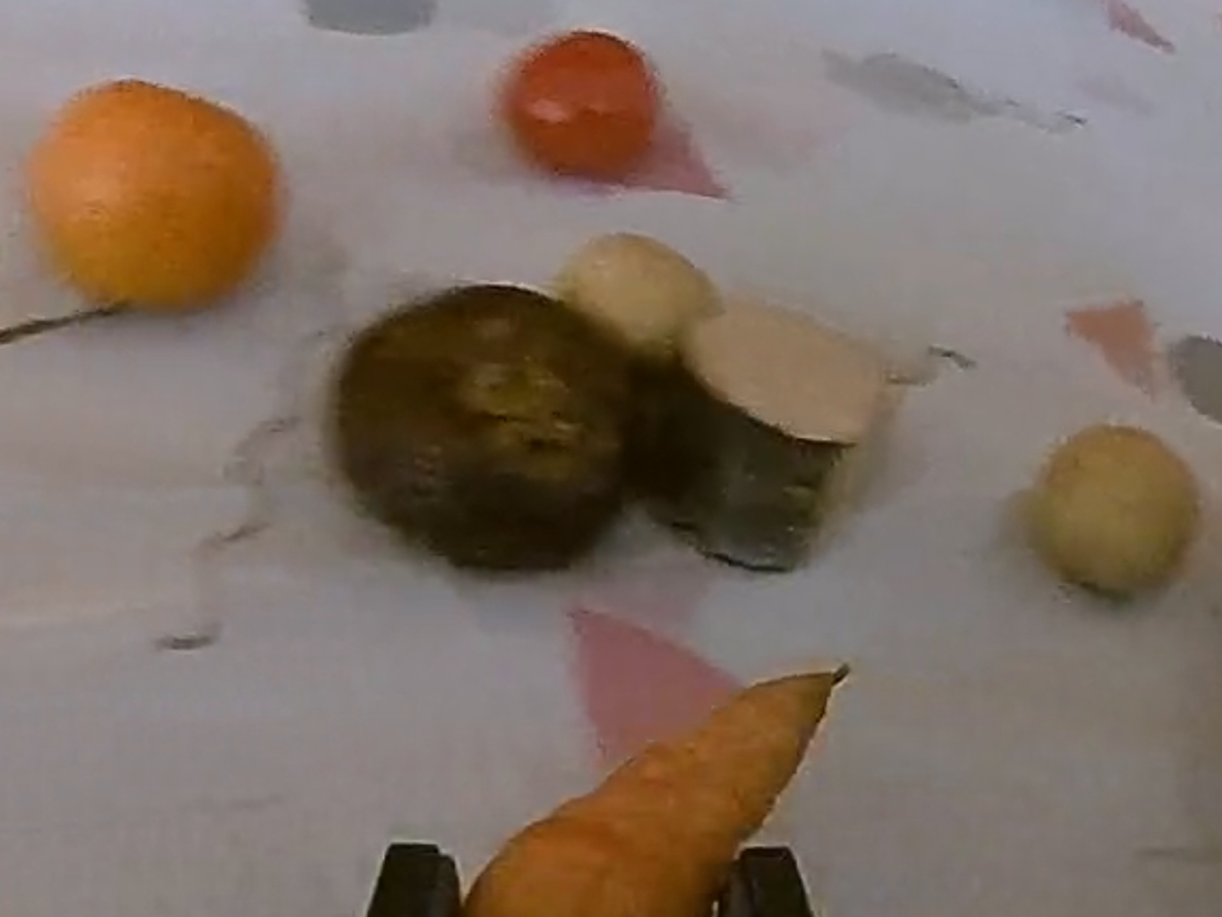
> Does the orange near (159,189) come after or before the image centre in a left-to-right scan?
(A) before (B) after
A
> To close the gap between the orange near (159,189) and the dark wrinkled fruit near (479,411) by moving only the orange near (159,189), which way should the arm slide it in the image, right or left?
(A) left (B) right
B
